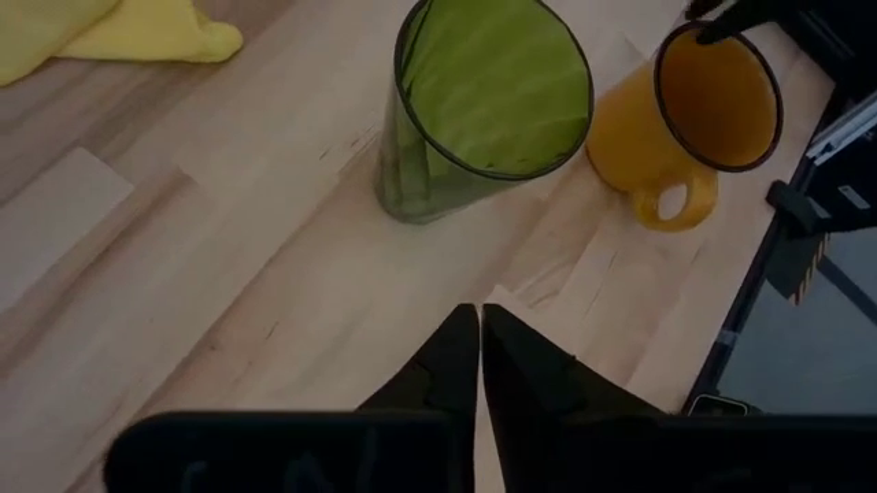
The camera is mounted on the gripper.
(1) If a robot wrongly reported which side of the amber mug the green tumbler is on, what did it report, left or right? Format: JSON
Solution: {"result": "right"}
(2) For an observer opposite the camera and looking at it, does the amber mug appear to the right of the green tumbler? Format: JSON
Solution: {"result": "no"}
